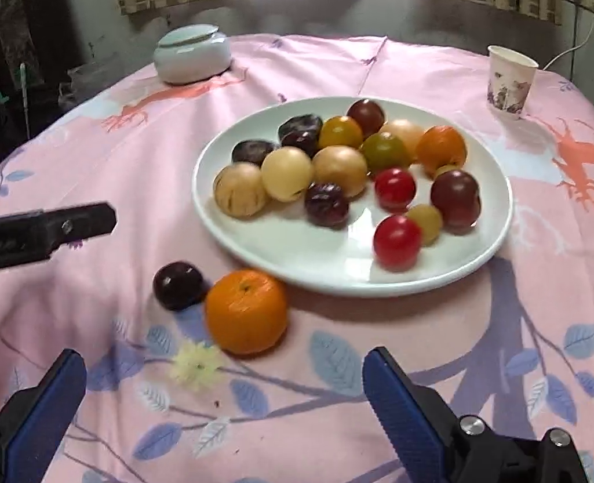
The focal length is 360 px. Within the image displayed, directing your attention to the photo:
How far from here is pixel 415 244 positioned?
0.213 meters

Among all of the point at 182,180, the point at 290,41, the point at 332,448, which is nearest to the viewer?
the point at 332,448

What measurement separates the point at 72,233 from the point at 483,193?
291mm

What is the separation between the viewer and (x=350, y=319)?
0.688 feet

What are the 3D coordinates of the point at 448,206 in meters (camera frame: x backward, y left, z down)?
(-0.234, -0.107, -0.025)

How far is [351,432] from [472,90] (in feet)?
1.623

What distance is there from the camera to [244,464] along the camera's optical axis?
147mm

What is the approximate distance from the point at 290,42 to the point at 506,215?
1.964 feet

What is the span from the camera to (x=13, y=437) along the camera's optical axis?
0.052 meters

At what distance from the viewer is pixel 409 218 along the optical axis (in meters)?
0.219

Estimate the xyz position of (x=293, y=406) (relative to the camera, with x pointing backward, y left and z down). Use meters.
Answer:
(-0.171, -0.001, 0.085)

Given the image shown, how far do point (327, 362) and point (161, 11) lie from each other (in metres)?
1.476

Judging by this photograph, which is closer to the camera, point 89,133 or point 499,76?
point 499,76

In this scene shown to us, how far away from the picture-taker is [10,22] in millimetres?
1036

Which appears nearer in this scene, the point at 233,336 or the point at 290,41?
the point at 233,336

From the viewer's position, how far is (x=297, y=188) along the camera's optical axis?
243mm

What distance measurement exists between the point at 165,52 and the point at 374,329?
0.551 meters

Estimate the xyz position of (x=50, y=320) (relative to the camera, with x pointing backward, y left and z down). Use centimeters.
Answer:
(-20.9, 17.7, 5.8)

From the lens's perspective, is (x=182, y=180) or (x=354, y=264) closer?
(x=354, y=264)

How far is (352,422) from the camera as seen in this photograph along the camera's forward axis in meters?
0.163

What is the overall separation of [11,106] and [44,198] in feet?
5.431

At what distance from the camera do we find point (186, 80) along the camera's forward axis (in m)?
0.543

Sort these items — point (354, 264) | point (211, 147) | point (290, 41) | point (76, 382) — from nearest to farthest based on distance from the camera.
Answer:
point (76, 382) < point (354, 264) < point (211, 147) < point (290, 41)
